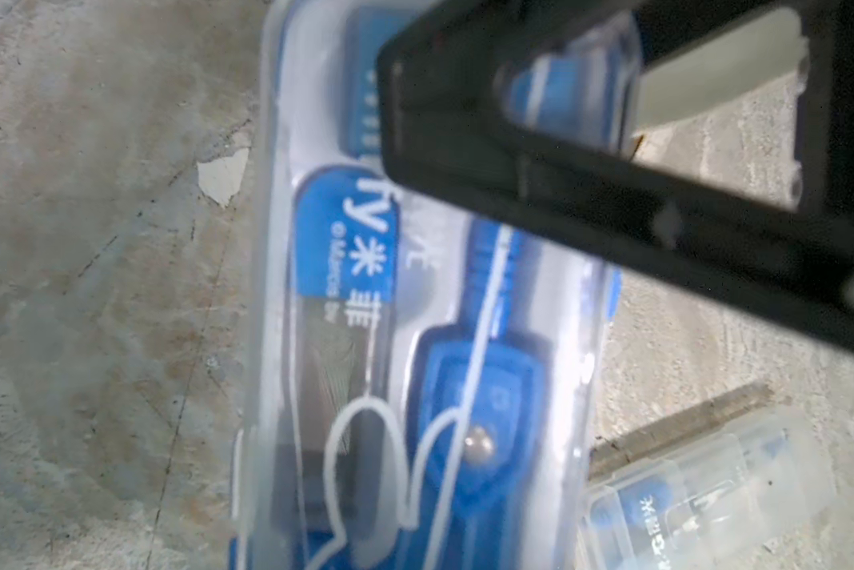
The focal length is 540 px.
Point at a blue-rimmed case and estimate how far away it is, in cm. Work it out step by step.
Position in the image: (426, 321)
Opposite edges: (248, 353), (593, 376)
Size in the image = sqrt((593 - 248)^2 + (376 - 353)^2) = 346 px
True size ≈ 4.9 cm
Distance = focal length * true size / size in the image = 540 * 4.9 / 346 = 7.6 cm
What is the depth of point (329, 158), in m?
0.075
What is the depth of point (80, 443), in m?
0.154
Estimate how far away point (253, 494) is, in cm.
8.0
